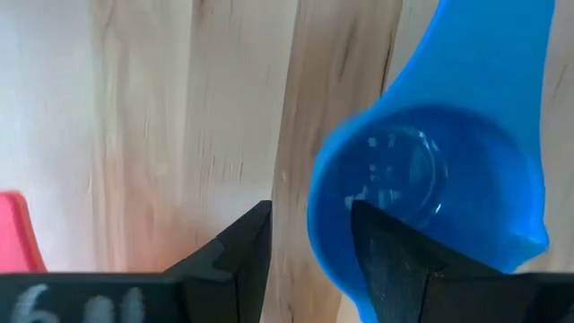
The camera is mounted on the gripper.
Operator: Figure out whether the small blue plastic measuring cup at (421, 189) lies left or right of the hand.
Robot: Right
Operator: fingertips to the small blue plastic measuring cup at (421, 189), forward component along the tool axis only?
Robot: Approximately 19 mm
